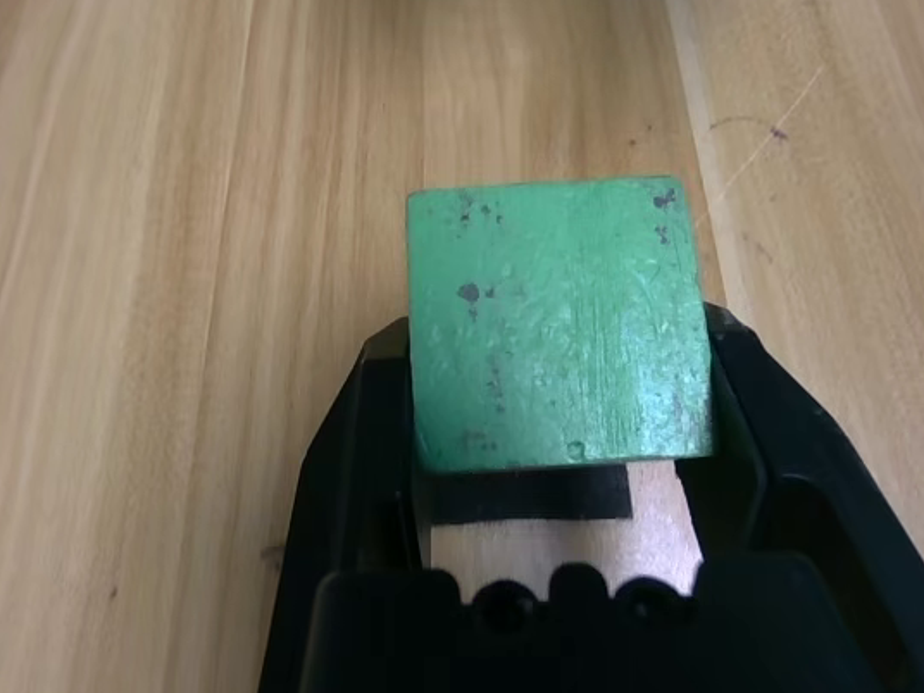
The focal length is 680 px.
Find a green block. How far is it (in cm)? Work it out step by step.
Pixel: (562, 349)
Edge pixels: (411, 333), (703, 315)
Apparent size = √((703 - 411)² + (333 - 315)²) = 293 px
True size ≈ 4.1 cm
Depth = focal length · true size / apparent size = 680 · 4.1 / 293 = 9.5 cm
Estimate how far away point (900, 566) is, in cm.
6.8
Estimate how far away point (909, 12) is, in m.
0.222
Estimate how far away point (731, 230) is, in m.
0.190
